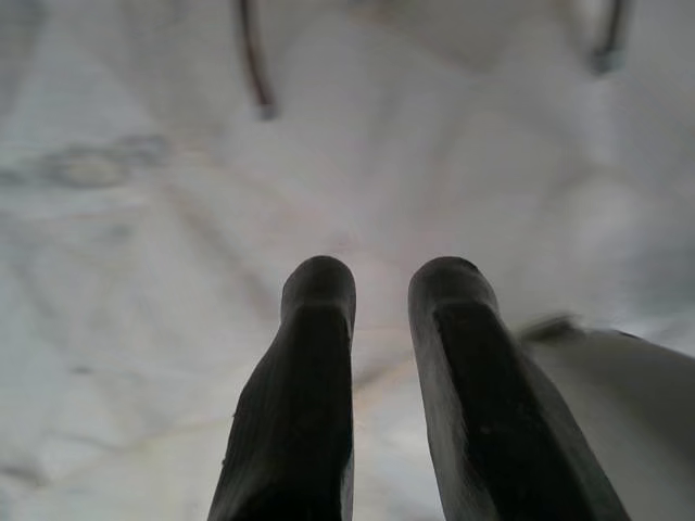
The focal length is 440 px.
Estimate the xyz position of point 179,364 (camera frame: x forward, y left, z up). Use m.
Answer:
(0.703, 0.274, -0.167)

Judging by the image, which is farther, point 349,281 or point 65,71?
point 65,71

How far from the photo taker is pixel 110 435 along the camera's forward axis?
732 millimetres

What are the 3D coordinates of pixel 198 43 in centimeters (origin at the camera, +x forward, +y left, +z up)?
(68.7, 23.9, 33.8)

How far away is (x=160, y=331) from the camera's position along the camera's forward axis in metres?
0.71

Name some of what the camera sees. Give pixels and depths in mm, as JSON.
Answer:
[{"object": "tiled floor", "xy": [130, 217], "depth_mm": 710}]

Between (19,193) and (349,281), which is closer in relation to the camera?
(349,281)

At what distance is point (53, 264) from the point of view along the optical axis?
0.74 m

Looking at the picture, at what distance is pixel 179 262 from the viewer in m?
0.70

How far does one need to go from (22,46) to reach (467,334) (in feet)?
3.16

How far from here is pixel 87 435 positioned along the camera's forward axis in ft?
2.43

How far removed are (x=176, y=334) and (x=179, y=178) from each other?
248 millimetres

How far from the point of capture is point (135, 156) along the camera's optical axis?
2.325 ft

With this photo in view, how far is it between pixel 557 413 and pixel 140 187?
0.76 m

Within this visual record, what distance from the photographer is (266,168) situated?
661mm

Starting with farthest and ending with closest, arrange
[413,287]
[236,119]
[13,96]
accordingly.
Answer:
[13,96] > [236,119] > [413,287]

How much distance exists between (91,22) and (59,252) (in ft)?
1.26

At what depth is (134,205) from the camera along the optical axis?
70.9 centimetres
